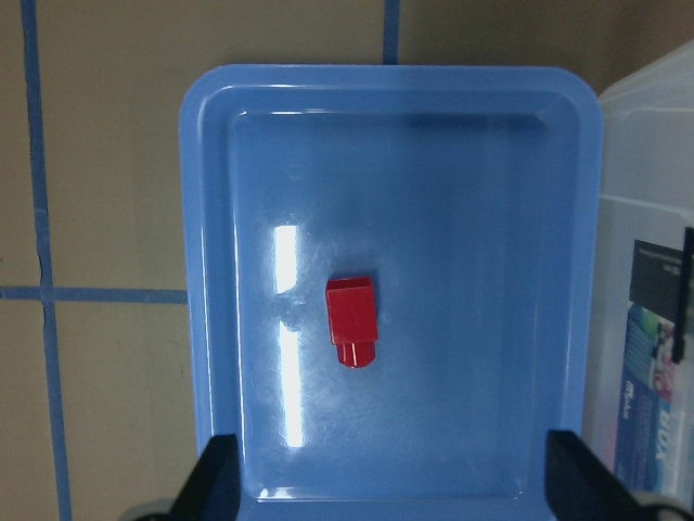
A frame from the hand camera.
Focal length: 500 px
width of the red block?
31 millimeters
I need the length of the red block.
58 millimeters
